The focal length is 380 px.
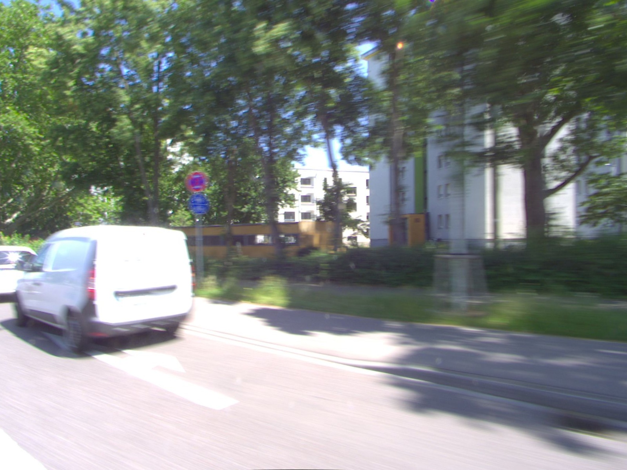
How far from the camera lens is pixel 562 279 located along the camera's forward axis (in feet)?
31.3

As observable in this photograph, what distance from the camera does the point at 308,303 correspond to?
862 cm

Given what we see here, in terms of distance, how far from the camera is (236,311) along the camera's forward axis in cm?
830

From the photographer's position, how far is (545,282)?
9612 millimetres

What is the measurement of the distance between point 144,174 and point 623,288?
1825 cm

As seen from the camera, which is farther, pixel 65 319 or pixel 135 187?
pixel 135 187

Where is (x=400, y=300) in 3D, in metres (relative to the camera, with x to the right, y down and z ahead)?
(1.71, 1.25, 7.66)

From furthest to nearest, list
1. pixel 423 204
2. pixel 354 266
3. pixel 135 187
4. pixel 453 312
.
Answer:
pixel 423 204 → pixel 135 187 → pixel 354 266 → pixel 453 312

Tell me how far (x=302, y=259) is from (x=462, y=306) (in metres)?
7.39

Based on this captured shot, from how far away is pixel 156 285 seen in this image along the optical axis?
559 centimetres

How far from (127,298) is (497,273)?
351 inches

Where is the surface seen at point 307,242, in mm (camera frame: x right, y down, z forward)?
(-304, 342, 18384)

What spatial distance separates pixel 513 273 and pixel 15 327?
11153mm

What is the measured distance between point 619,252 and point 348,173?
60.6 m

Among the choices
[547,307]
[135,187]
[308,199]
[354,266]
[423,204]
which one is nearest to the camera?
[547,307]

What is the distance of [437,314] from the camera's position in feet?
22.9

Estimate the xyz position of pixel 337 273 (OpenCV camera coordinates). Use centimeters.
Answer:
(77, 119, 1237)

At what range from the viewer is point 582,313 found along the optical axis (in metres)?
5.98

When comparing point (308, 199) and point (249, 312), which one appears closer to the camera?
point (249, 312)

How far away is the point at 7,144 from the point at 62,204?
8068mm

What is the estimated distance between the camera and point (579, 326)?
19.4 feet

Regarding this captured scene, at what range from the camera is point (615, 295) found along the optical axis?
900 centimetres
